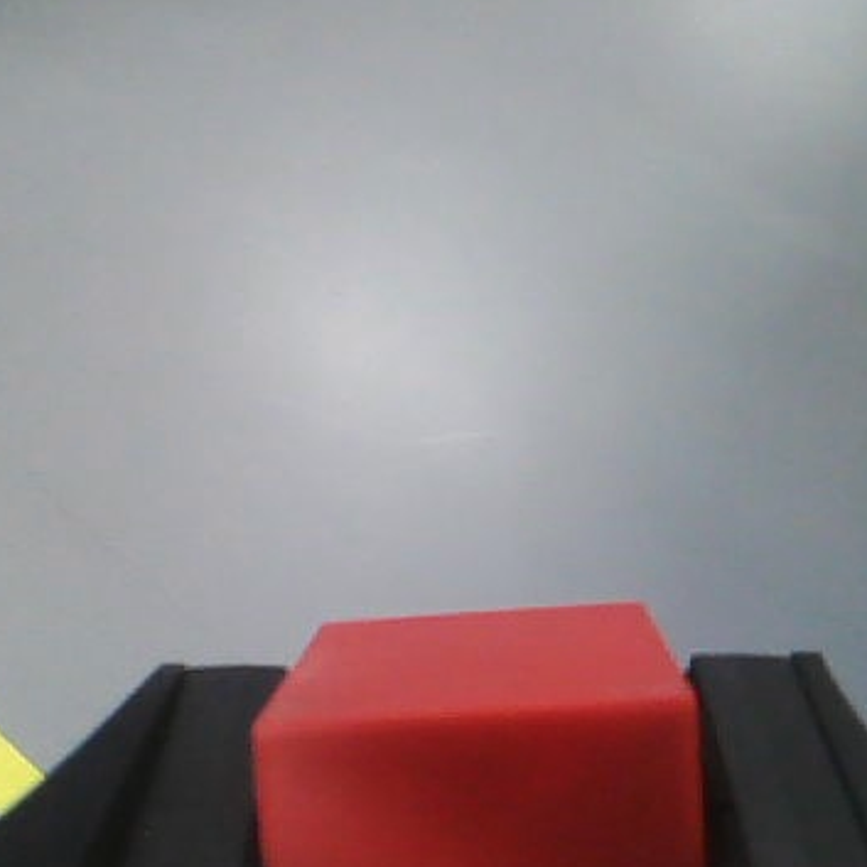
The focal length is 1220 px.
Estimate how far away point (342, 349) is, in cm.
141.4
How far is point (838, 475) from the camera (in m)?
1.332
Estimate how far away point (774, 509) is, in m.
1.305
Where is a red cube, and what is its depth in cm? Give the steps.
Pixel: (482, 782)
Edges: (265, 854), (702, 839)
Size in pixels = sqrt((702 - 265)**2 + (854 - 839)**2) = 437 px
True size ~ 3.5 cm
Depth = focal length * true size / size in pixels = 1220 * 3.5 / 437 = 9.8 cm
